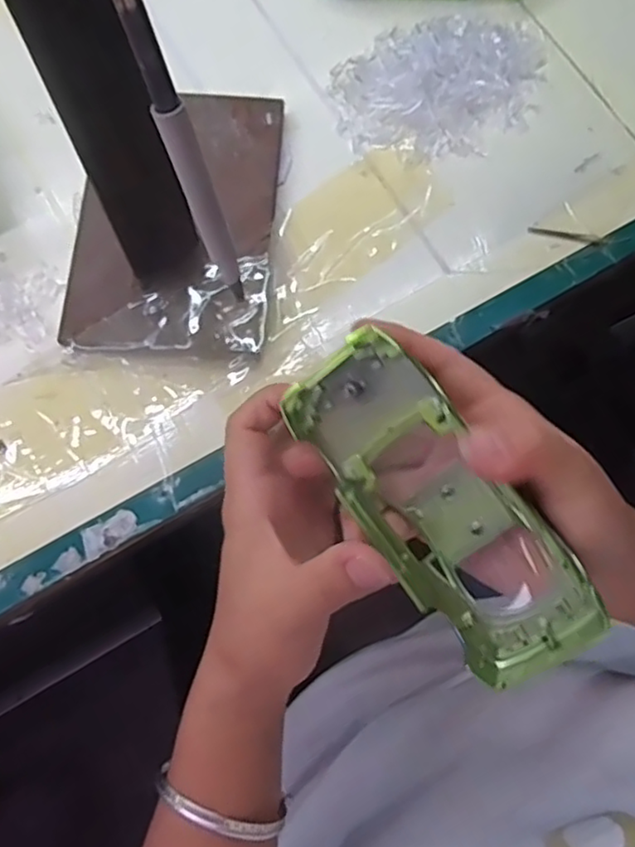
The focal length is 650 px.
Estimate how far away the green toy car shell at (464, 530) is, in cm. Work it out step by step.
Endpoints: (325, 361), (567, 661)
Physical size ~ 14.7 cm
Apparent size = sqrt((567 - 325)**2 + (661 - 361)**2) = 385 px
Depth = focal length * physical size / apparent size = 650 * 14.7 / 385 = 24.8 cm
